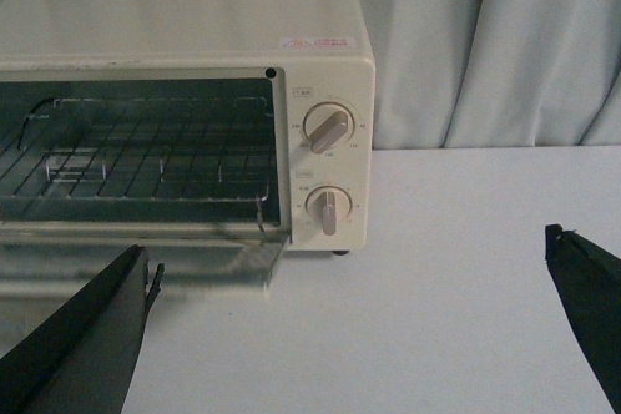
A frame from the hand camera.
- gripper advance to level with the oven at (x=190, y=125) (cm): 38
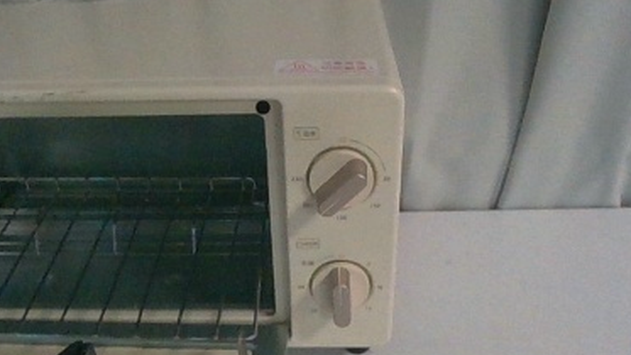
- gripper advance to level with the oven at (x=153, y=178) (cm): 38
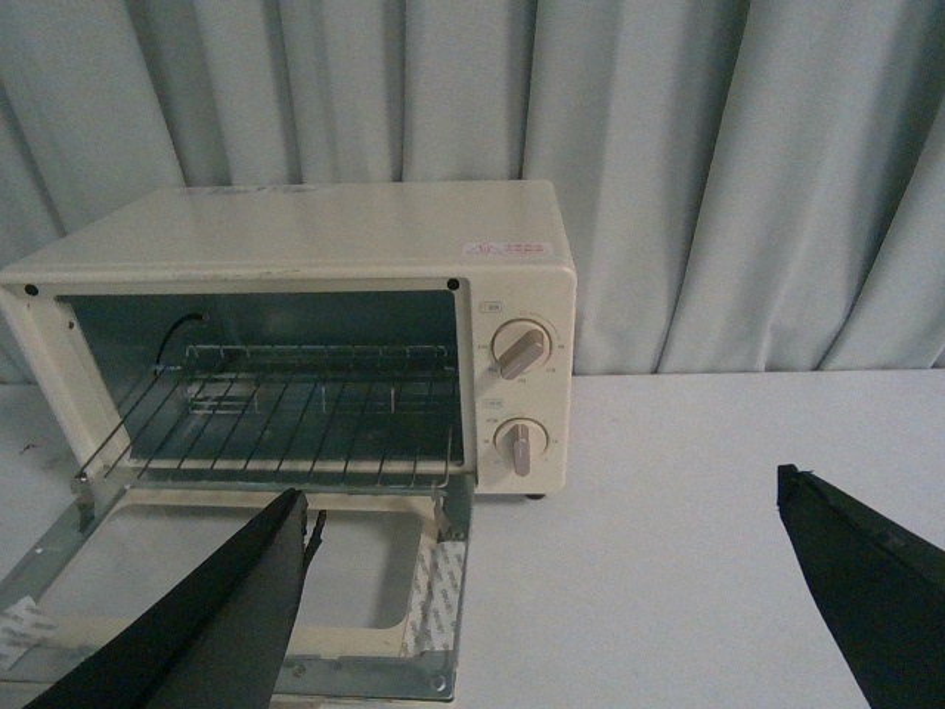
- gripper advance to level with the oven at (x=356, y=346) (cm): 38
